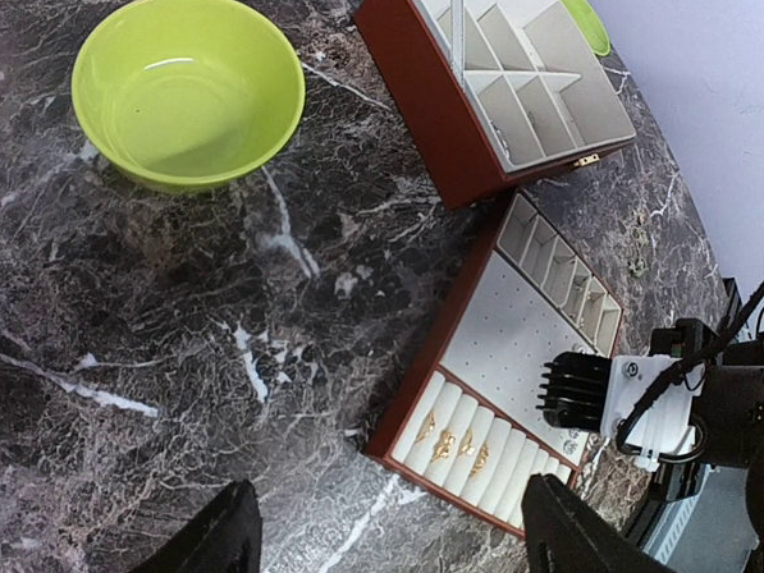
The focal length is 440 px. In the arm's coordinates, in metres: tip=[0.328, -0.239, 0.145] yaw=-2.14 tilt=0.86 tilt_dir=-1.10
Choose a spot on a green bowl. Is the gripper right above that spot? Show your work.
Green bowl: at (191, 88)
Going straight down, the gripper lands at: (257, 446)
Error right in the image ≈ -0.057 m
Error up in the image ≈ 0.183 m
Image right, in the arm's axes = (cos(yaw), sin(yaw)) = (cos(-2.14), sin(-2.14)) = (-0.539, -0.842)
Image up, in the arm's axes = (-sin(yaw), cos(yaw)) = (0.842, -0.539)
Move = error right × image right + error up × image up = -0.057 × (-0.539, -0.842) + 0.183 × (0.842, -0.539) = (0.185, -0.051) m
Goal = tip + move = (0.328, -0.239) + (0.185, -0.051) = (0.513, -0.290) m
Length of the move = √(0.185² + (-0.051)²) = 0.192 m
Lined up (within 0.02 m)? 0.192 ≥ 0.02, so no
